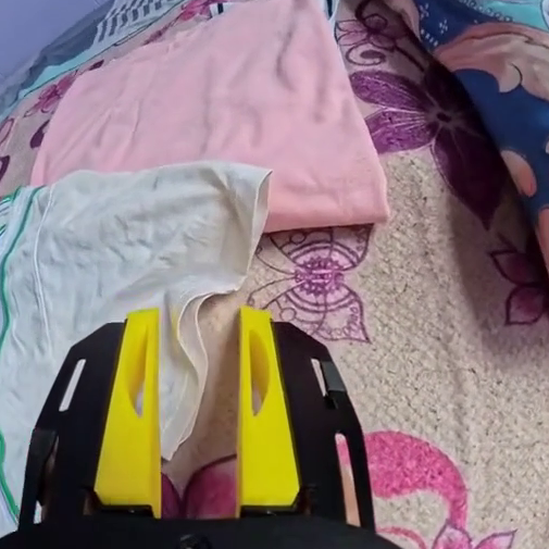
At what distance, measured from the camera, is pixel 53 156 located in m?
0.280

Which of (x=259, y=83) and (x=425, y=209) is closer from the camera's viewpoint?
(x=425, y=209)

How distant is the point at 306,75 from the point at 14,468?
0.381 meters

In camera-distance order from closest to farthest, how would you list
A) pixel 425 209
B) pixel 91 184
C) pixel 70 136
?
pixel 425 209 → pixel 91 184 → pixel 70 136

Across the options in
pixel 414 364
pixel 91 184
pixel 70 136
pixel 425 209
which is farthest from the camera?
pixel 70 136

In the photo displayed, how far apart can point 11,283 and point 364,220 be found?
0.951 ft

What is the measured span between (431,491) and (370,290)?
10.6 cm

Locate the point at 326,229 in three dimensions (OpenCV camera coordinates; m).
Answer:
(0.032, -0.027, 0.186)

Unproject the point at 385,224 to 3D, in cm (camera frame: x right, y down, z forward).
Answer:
(6.5, -2.9, 17.7)

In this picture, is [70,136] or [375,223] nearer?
[375,223]

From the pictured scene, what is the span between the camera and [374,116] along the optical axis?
200 millimetres

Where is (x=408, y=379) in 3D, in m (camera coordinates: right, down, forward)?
(0.068, 0.049, 0.142)

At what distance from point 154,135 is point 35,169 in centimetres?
18.7

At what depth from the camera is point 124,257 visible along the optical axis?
18.1 cm

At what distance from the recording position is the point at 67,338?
180 millimetres

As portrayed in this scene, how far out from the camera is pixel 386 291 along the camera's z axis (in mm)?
165

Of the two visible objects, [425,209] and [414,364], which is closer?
[414,364]

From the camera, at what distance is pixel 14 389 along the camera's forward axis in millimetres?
185

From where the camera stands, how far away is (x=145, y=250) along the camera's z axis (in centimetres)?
17.7

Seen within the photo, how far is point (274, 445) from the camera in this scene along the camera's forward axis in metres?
0.066

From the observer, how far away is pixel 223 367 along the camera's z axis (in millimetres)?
163

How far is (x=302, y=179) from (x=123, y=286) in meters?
0.126

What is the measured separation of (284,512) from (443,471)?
0.361 feet
